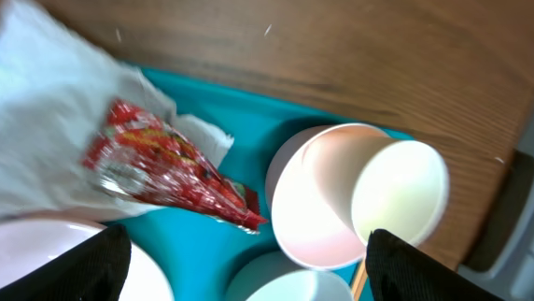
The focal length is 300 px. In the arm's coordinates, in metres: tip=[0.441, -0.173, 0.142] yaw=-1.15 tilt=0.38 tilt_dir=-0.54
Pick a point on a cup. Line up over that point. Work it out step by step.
Cup: pixel (400, 193)
Where the gripper would land: (192, 142)
Offset right in the image ≈ 0.122 m
Offset up in the image ≈ -0.027 m
Image right, in the arm's axes = (cos(yaw), sin(yaw)) = (cos(-1.15), sin(-1.15)) = (0.408, -0.913)
Image up, in the arm's axes = (-sin(yaw), cos(yaw)) = (0.913, 0.408)
Move = offset right * image right + offset up * image up = 0.122 * (0.408, -0.913) + (-0.027) * (0.913, 0.408) = (0.025, -0.122) m
New position = tip + move = (0.441, -0.173) + (0.025, -0.122) = (0.466, -0.295) m
Distance to move = sqrt(0.025^2 + (-0.122)^2) = 0.125 m
Lined up already (within 0.02 m)? 0.125 >= 0.02, so no
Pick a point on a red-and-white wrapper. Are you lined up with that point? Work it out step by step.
Red-and-white wrapper: pixel (169, 164)
Where the gripper would land: (192, 142)
Offset right in the image ≈ -0.016 m
Offset up in the image ≈ -0.014 m
Image right, in the arm's axes = (cos(yaw), sin(yaw)) = (cos(-1.15), sin(-1.15)) = (0.408, -0.913)
Image up, in the arm's axes = (-sin(yaw), cos(yaw)) = (0.913, 0.408)
Move = offset right * image right + offset up * image up = -0.016 * (0.408, -0.913) + (-0.014) * (0.913, 0.408) = (-0.019, 0.009) m
New position = tip + move = (0.441, -0.173) + (-0.019, 0.009) = (0.422, -0.164) m
Distance to move = sqrt((-0.019)^2 + 0.009^2) = 0.021 m
Lined up (within 0.02 m)? 0.021 >= 0.02, so no
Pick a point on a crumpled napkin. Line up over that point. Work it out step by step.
Crumpled napkin: pixel (35, 114)
Where the gripper would land: (192, 142)
Offset right in the image ≈ -0.097 m
Offset up in the image ≈ 0.020 m
Image right, in the arm's axes = (cos(yaw), sin(yaw)) = (cos(-1.15), sin(-1.15)) = (0.408, -0.913)
Image up, in the arm's axes = (-sin(yaw), cos(yaw)) = (0.913, 0.408)
Move = offset right * image right + offset up * image up = -0.097 * (0.408, -0.913) + 0.020 * (0.913, 0.408) = (-0.021, 0.097) m
New position = tip + move = (0.441, -0.173) + (-0.021, 0.097) = (0.420, -0.076) m
Distance to move = sqrt((-0.021)^2 + 0.097^2) = 0.099 m
Lined up already (within 0.02 m)? 0.099 >= 0.02, so no
